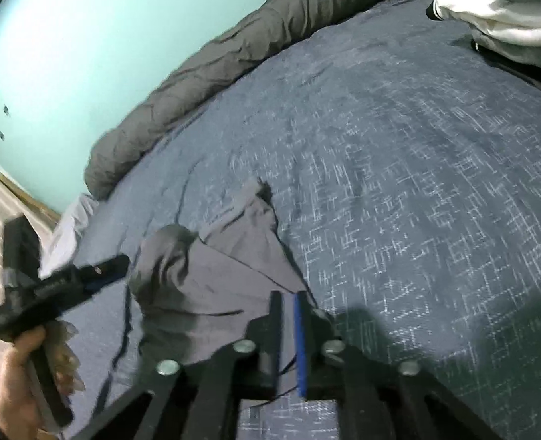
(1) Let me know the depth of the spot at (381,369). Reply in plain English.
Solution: The spot at (381,369) lies at roughly 6.2 centimeters from the camera.
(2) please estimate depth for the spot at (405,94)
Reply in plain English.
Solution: The estimated depth of the spot at (405,94) from the camera is 22.3 centimeters.
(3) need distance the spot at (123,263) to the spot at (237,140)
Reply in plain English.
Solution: The direct distance between the spot at (123,263) and the spot at (237,140) works out to 28.1 centimeters.
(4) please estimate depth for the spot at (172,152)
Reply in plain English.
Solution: The camera is separated from the spot at (172,152) by 67.5 centimeters.
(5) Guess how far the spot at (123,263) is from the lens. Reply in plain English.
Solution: In camera coordinates, the spot at (123,263) has a depth of 22.2 centimeters.
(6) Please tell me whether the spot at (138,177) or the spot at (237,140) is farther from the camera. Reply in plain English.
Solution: Between the spot at (237,140) and the spot at (138,177), the one that lies farther from the camera is the spot at (138,177).
